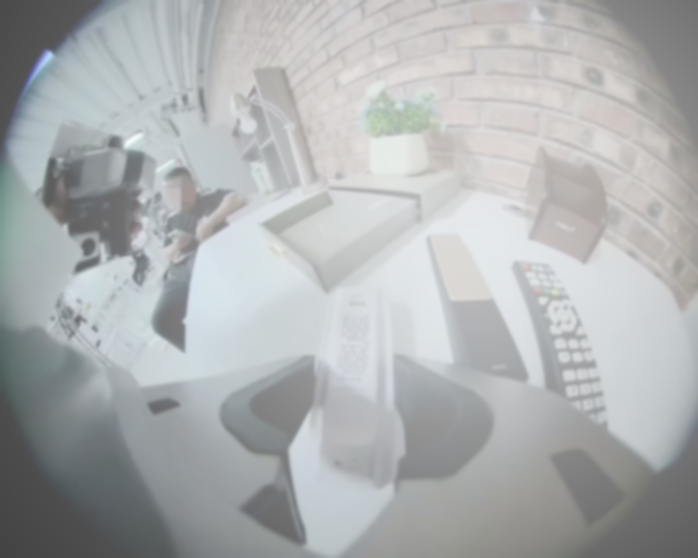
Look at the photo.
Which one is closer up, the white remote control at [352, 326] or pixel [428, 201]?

the white remote control at [352, 326]

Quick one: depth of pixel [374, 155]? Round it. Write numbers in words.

thirty centimetres

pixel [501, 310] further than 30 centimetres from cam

no

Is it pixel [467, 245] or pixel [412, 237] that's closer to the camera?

pixel [467, 245]

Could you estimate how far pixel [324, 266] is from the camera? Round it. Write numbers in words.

sixteen centimetres

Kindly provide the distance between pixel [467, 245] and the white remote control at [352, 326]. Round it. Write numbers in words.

eighteen centimetres

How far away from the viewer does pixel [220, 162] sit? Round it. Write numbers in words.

one hundred fifteen centimetres

